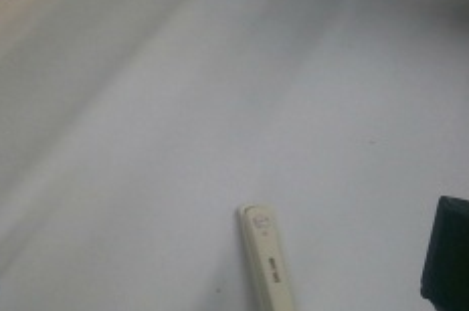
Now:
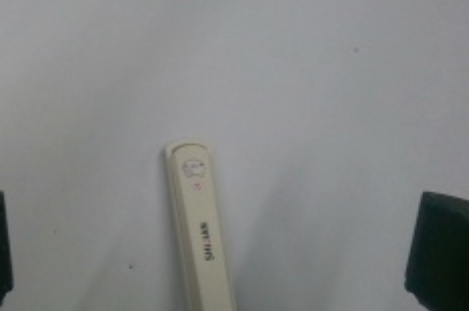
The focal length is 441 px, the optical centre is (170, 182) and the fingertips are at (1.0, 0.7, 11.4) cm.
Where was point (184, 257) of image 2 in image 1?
[258, 281]
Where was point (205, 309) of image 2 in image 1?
out of view
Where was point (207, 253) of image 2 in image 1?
[275, 278]
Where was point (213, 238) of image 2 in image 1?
[278, 268]
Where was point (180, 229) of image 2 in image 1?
[254, 262]
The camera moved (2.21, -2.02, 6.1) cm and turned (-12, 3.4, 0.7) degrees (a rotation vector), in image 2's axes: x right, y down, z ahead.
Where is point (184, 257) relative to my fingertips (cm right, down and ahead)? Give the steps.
Match in image 1: (258, 281)
Lens distortion: small
Without the rotation = (258, 281) rotated by (12, -3.4, -0.7) degrees = (230, 186)
Parallax in y = 186 − 257 = -71 px
Pixels from centre = 186 − 182 = 4 px
Depth = (focal length × move down − pixels from centre × move ahead) ÷ parallax = (441 × (-2.02) − 4 × 6.1) ÷ (-71) = (-890.82 − 24.4) ÷ (-71) = -915.22 ÷ (-71) = 12.9 cm
Right of the camera = (x − centre x) × depth ÷ focal length = (184 − 170) × 12.9 ÷ 441 = 0.4 cm
Down from the camera = (y − centre y) × depth ÷ focal length = (257 − 182) × 12.9 ÷ 441 = 2.2 cm
From the fingertips = (right, down, depth) − fingertips = (0.4, 2.2, 12.9) − (1.0, 0.7, 11.4) = (-0.6, 1.5, 1.5) cm
Between the fingers? no
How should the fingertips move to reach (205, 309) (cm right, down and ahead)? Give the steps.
Match in image 1: out of view, so can't triangulate
Estimated depth ≈ 12.0 cm
Right of the camera = (x − centre x) × depth ÷ focal length = (205 − 170) × 12.0 ÷ 441 = 1.0 cm
Down from the camera = (y − centre y) × depth ÷ focal length = (309 − 182) × 12.0 ÷ 441 = 3.5 cm
From the fingertips = (right, down, depth) − fingertips = (1.0, 3.5, 12.0) − (1.0, 0.7, 11.4) = (0.0, 2.8, 0.6) cm
Between the fingers? no
